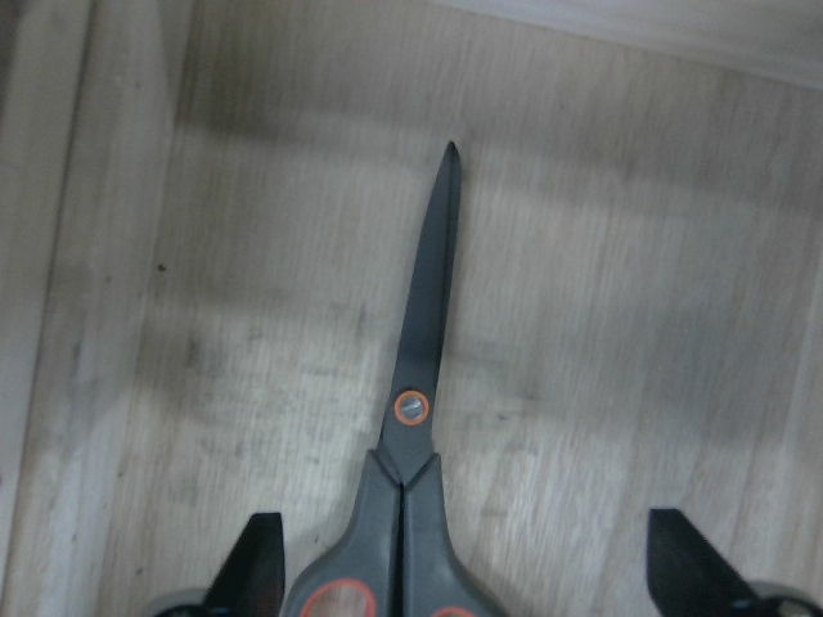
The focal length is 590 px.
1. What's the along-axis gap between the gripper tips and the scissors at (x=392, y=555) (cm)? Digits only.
2.2
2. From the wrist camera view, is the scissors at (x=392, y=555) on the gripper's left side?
Yes.
